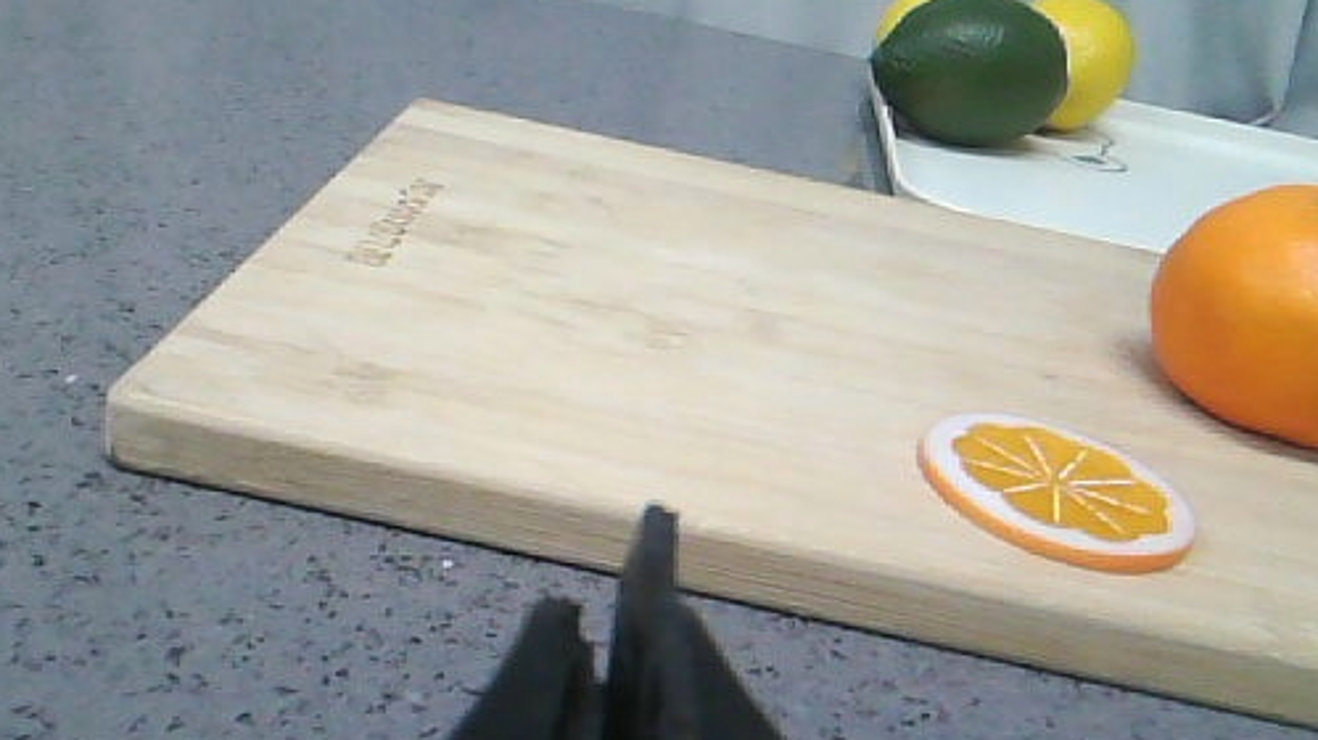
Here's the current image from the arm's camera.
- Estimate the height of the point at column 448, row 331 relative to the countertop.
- 1.6 centimeters
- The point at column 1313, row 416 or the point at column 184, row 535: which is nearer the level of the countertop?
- The point at column 184, row 535
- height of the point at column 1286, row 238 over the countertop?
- 6.4 centimeters
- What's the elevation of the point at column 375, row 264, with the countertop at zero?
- 1.6 centimeters
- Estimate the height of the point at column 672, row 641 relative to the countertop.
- 8.3 centimeters
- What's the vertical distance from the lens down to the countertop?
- 14.9 centimeters
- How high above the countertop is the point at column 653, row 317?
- 1.6 centimeters
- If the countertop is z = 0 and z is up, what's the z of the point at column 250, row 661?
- 0.0 centimeters
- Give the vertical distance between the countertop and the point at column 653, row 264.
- 1.6 centimeters
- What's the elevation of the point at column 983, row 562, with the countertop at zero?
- 1.6 centimeters
